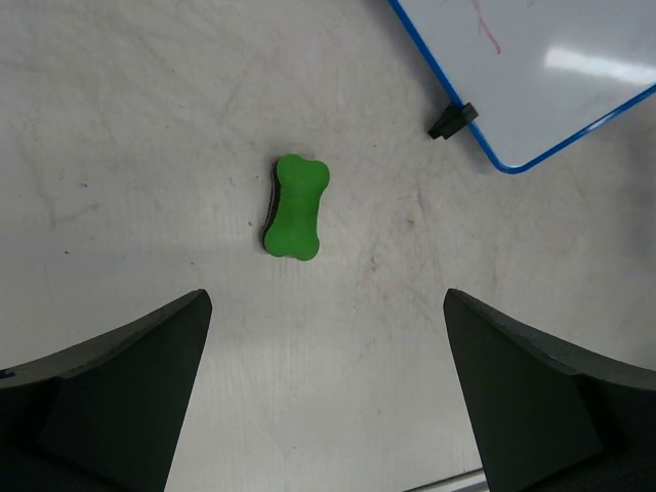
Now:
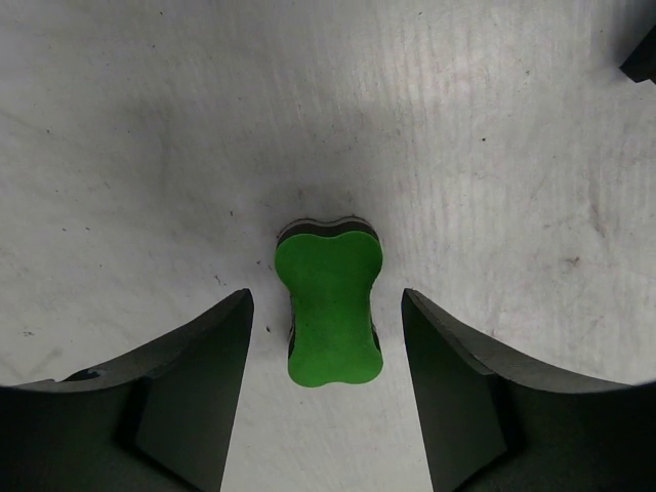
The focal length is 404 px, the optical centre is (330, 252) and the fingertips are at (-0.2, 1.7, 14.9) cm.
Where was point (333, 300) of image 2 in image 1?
[301, 195]
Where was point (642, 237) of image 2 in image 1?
[439, 217]
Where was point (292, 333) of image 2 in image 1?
[270, 219]
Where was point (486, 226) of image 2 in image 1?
[373, 189]
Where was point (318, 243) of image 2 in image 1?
[300, 161]
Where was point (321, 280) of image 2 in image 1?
[297, 182]
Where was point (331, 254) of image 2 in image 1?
[306, 168]
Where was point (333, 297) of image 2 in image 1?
[302, 194]
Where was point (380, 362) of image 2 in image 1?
[317, 247]
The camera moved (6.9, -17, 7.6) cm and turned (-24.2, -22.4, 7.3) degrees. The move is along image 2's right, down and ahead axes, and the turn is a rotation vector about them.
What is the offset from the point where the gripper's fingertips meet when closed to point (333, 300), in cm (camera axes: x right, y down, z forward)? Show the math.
In image 1: (301, 195)
Lens distortion: small
With the camera's turn undone = (301, 195) rotated by (24.2, 22.4, -7.3) degrees = (453, -19)
Disparity in y = -19 − 300 = -319 px
Pixels from centre = -19 − 252 = -271 px
Depth = (focal length × move down − pixels from centre × move ahead) ÷ disparity = (404 × (-17) − (-271) × 7.6) ÷ (-319) = (-6868 − (-2059.6)) ÷ (-319) = -4808.4 ÷ (-319) = 15.1 cm
Right of the camera = (x − centre x) × depth ÷ focal length = (333 − 330) × 15.1 ÷ 404 = 0.1 cm
Down from the camera = (y − centre y) × depth ÷ focal length = (300 − 252) × 15.1 ÷ 404 = 1.8 cm
From the fingertips = (right, down, depth) − fingertips = (0.1, 1.8, 15.1) − (-0.2, 1.7, 14.9) = (0.3, 0.1, 0.2) cm
Between the fingers? yes
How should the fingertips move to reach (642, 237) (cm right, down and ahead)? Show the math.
In image 1: (439, 217)
Lens distortion: small
With the camera's turn undone = (439, 217) rotated by (24.2, 22.4, -7.3) degrees = (661, -43)
Disparity in y = -43 − 237 = -280 px
Pixels from centre = -43 − 252 = -295 px
Depth = (focal length × move down − pixels from centre × move ahead) ÷ disparity = (404 × (-17) − (-295) × 7.6) ÷ (-280) = (-6868 − (-2242)) ÷ (-280) = -4626 ÷ (-280) = 16.5 cm
Right of the camera ≈ 13.0 cm
Down from the camera ≈ -0.6 cm
From the fingertips = (right, down, depth) − fingertips = (13.0, -0.6, 16.5) − (-0.2, 1.7, 14.9) = (13.2, -2.3, 1.6) cm
Between the fingers? no
